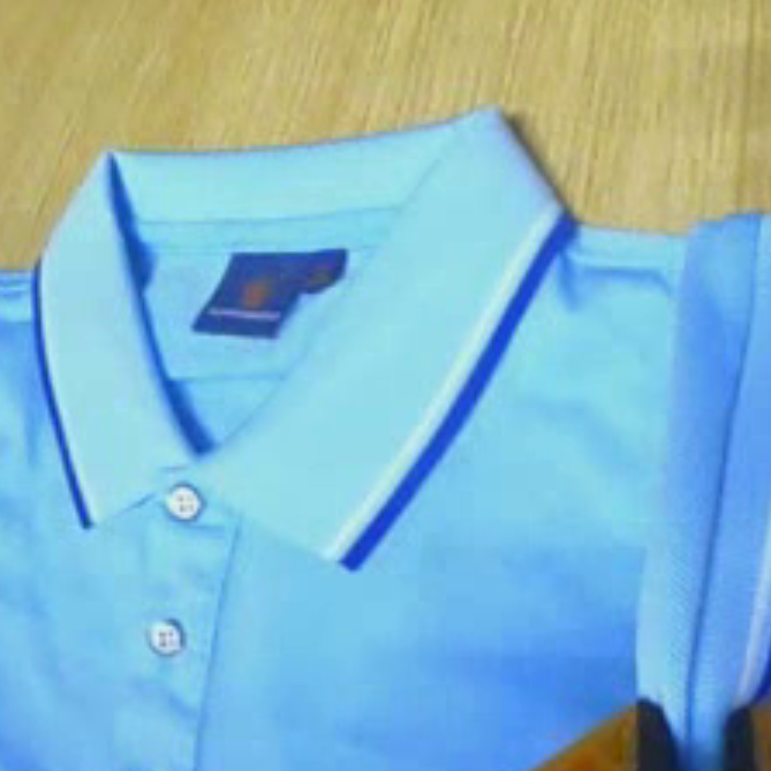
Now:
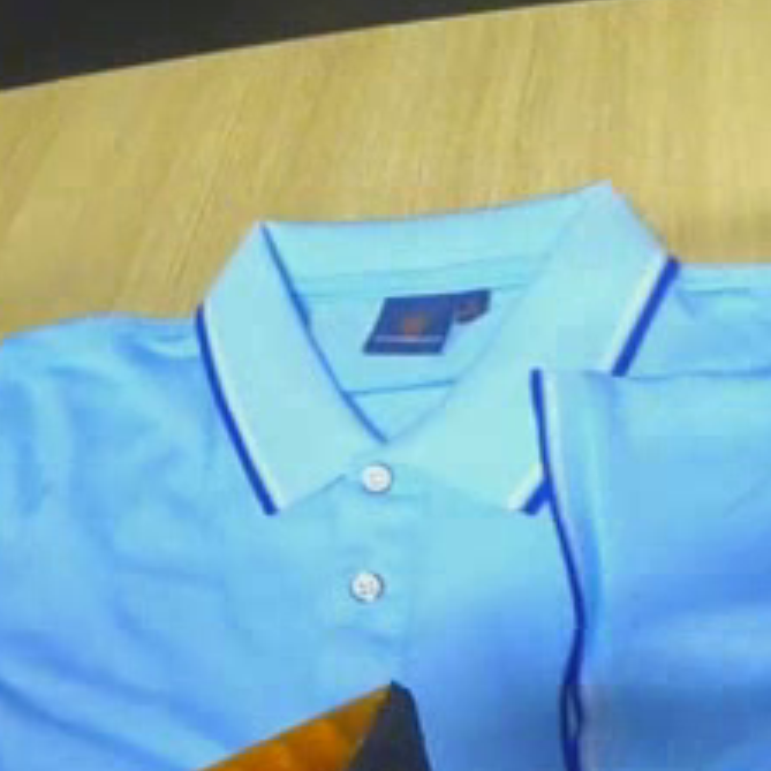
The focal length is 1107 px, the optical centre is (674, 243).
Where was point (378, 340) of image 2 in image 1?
[212, 313]
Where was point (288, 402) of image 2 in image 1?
[110, 389]
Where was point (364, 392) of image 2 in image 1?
[191, 381]
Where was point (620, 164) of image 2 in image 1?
[532, 73]
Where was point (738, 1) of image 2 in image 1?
out of view
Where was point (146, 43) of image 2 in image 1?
out of view
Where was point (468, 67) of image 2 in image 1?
out of view
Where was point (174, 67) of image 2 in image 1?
out of view
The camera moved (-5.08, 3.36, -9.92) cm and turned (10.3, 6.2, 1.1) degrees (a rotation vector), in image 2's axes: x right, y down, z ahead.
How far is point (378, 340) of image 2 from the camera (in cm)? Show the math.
Match in image 1: (212, 313)
Lens distortion: too large to triangulate
Depth: about 34.4 cm
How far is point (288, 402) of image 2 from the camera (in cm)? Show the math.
Match in image 1: (110, 389)
Lens distortion: too large to triangulate
Depth: about 32.8 cm
